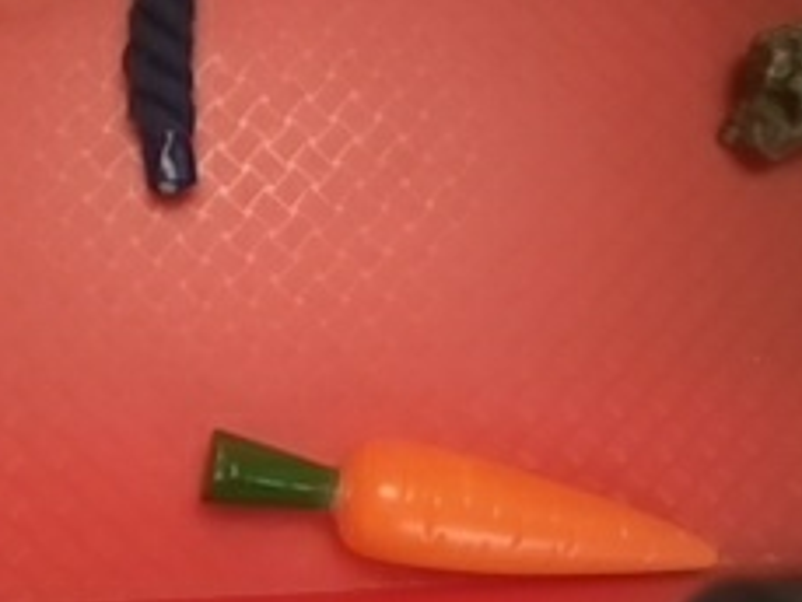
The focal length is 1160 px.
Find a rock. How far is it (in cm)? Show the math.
Pixel: (796, 92)
Edge pixels: (794, 22), (794, 155)
Span in pixels = 155 − 22 = 133 px
Physical span ≈ 3.5 cm
Distance from the camera = focal length × physical span / span in pixels = 1160 × 3.5 / 133 = 30.5 cm
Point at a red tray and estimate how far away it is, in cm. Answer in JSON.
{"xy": [229, 575], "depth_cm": 29.1}
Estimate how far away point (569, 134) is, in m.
0.30
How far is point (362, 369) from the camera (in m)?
0.30
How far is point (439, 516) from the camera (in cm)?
27.5
